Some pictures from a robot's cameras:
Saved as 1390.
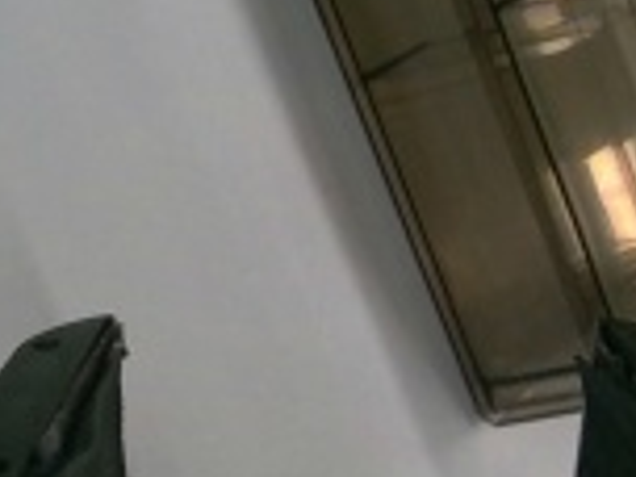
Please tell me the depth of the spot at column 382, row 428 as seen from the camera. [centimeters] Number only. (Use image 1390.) 18.5
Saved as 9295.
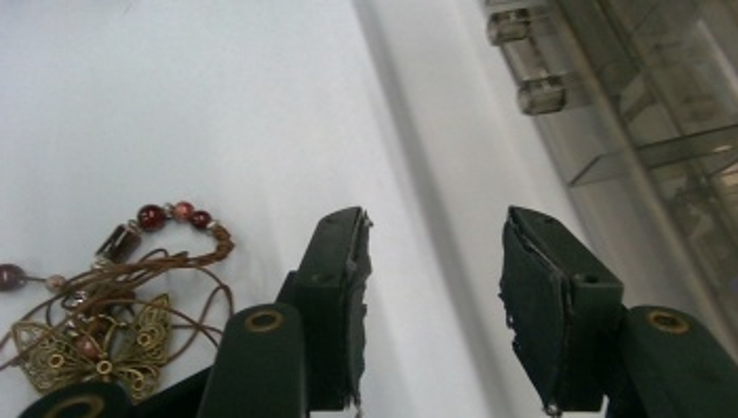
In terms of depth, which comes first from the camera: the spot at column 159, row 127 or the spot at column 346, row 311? spot at column 346, row 311
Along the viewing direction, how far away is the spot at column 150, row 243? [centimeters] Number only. 18.2
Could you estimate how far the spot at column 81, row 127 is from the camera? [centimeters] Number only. 20.3
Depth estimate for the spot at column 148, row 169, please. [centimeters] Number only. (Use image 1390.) 16.4
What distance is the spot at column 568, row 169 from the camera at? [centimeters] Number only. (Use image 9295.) 21.4
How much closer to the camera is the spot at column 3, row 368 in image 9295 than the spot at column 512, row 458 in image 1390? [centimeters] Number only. 5.0
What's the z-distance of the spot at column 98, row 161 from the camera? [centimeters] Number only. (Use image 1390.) 15.7
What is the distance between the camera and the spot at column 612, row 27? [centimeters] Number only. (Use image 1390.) 16.8
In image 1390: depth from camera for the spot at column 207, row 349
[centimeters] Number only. 16.1
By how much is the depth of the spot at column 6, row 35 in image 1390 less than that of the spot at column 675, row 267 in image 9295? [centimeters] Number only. 4.3
